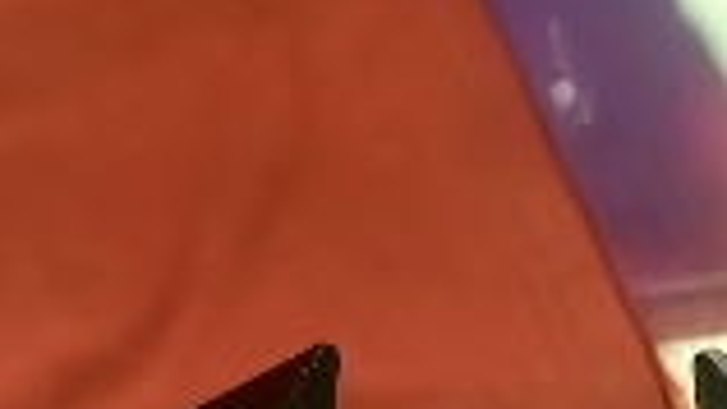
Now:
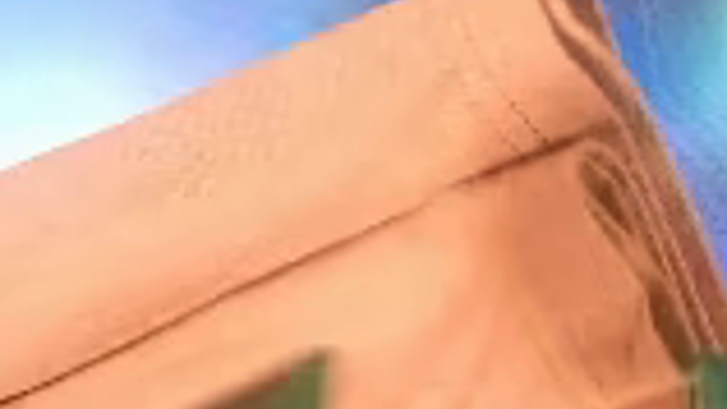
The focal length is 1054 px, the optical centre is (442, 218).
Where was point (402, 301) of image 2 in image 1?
out of view
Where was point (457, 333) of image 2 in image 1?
out of view
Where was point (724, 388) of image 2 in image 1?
on the gripper
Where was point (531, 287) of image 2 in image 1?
out of view
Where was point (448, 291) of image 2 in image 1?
out of view
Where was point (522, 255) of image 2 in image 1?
out of view
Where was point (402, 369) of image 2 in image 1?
out of view
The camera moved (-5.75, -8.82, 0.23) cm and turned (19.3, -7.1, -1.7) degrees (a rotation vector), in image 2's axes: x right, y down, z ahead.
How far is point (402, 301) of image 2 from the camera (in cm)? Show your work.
Same point in image 1: out of view, so can't triangulate
Depth by eye ≈ 22.0 cm
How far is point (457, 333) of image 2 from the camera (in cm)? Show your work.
Same point in image 1: out of view, so can't triangulate
Depth by eye ≈ 21.9 cm
